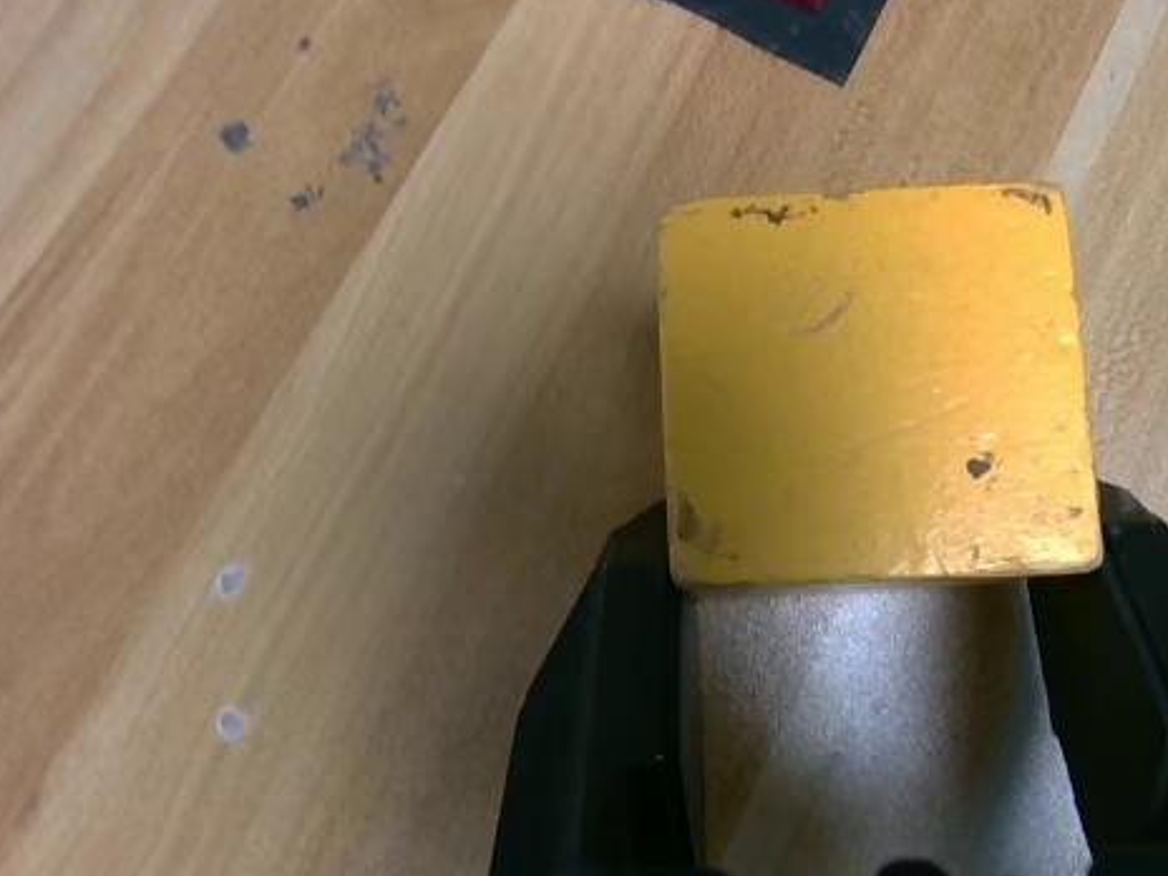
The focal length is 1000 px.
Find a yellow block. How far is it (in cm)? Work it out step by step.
Position in the image: (874, 371)
Edge pixels: (666, 396), (1083, 377)
Size in the image = √((1083 − 666)² + (396 − 377)²) = 417 px
Real size ≈ 3.9 cm
Distance from the camera = focal length × real size / size in the image = 1000 × 3.9 / 417 = 9.4 cm
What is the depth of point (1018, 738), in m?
0.13
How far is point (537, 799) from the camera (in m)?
0.08
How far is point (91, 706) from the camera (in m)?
0.13
